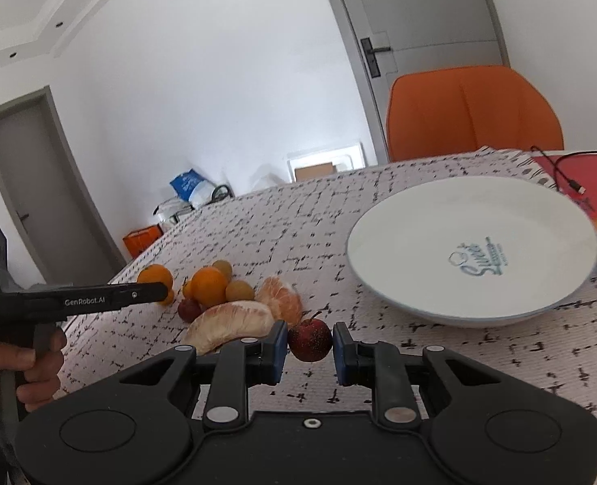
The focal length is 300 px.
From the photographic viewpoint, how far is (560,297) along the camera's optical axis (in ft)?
0.384

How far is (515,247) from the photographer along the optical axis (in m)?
0.206

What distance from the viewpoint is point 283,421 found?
0.178 ft

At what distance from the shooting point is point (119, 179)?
226.0 cm

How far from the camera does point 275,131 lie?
1766 mm

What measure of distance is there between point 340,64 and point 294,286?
156.3cm

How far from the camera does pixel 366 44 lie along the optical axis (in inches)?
52.65

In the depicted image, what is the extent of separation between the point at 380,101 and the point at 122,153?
2.003 metres

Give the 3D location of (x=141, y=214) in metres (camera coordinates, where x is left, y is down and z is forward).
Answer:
(1.383, -0.258, 2.403)

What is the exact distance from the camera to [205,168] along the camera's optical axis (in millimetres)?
2033

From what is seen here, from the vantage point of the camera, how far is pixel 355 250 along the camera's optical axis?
9.10 inches

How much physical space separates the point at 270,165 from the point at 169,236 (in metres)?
1.418

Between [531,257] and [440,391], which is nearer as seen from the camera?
[440,391]

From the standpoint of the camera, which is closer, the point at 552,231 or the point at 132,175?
the point at 552,231

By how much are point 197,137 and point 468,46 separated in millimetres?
1775

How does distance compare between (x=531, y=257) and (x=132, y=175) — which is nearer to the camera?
(x=531, y=257)

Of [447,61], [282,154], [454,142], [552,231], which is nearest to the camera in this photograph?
[552,231]

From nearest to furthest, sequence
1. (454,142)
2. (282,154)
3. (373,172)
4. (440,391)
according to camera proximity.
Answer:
(440,391) → (373,172) → (454,142) → (282,154)

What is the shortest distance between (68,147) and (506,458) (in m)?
3.207

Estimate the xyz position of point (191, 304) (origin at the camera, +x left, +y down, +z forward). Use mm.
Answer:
(106, 60, 282)

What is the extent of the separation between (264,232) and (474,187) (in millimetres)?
262

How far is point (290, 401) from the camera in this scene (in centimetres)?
16.9

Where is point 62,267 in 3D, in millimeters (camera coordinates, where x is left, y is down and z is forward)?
(2036, 182, 2014)
